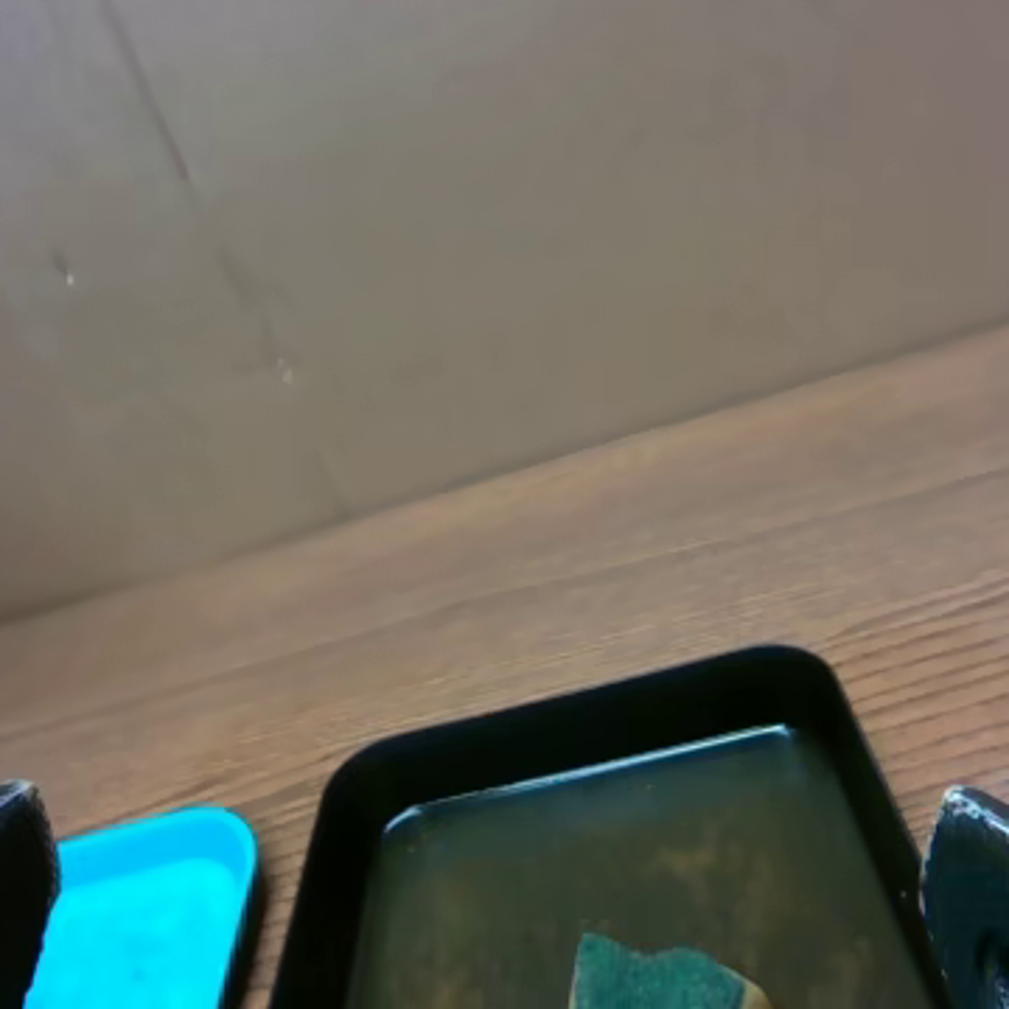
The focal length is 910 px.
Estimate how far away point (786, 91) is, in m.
0.525
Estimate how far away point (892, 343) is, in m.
0.598
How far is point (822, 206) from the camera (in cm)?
55.5
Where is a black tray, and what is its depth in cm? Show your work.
Position in the image: (657, 811)
Endpoints: (314, 829), (903, 826)
Apparent size = √((903 - 314)² + (829 - 826)²) = 589 px
True size ≈ 19.2 cm
Depth = focal length × true size / apparent size = 910 × 19.2 / 589 = 29.7 cm
